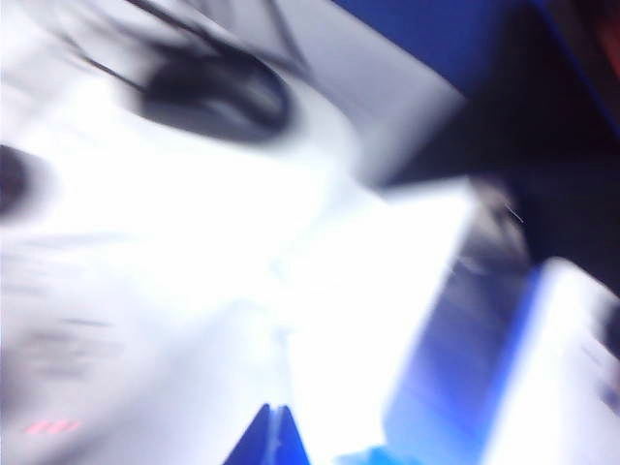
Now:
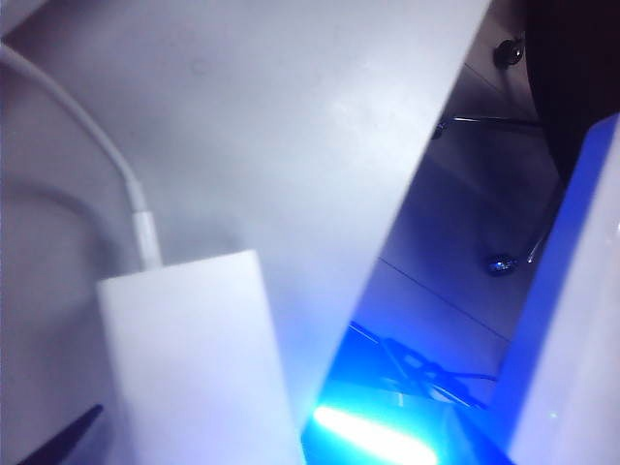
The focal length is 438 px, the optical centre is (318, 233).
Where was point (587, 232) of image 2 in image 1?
[532, 335]
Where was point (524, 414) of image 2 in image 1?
[500, 441]
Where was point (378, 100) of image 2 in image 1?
[403, 260]
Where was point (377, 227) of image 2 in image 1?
[406, 325]
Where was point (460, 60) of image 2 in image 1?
[445, 238]
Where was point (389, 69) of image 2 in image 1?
[408, 244]
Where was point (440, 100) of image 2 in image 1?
[436, 259]
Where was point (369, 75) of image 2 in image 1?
[397, 247]
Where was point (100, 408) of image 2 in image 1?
on the gripper
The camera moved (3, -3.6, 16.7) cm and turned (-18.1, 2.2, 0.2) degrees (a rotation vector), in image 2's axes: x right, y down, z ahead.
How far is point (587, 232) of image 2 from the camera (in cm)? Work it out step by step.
Match in image 1: (532, 335)
Lens distortion: small
Corrected for the turn = (532, 335) rotated by (18.1, -2.2, -0.2) degrees = (507, 194)
Shift in x = 507 - 587 = -80 px
Pixels from centre = 507 - 318 = 189 px
Depth = (focal length · move right - pixels from centre · move ahead) / shift = (438 · 3 - 189 · 16.7) / (-80) = (1314 - 3156.3) / (-80) = -1842.3 / (-80) = 23.0 cm
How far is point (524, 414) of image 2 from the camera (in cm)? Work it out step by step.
Match in image 1: (500, 441)
Lens distortion: small
Corrected for the turn = (500, 441) rotated by (18.1, -2.2, -0.2) degrees = (466, 287)
Shift in y = 287 - 414 = -127 px
Pixels from centre = 287 - 233 = 54 px
Depth = (focal length · move down - pixels from centre · move ahead) / shift = (438 · (-3.6) - 54 · 16.7) / (-127) = (-1576.8 - 901.8) / (-127) = -2478.6 / (-127) = 19.5 cm
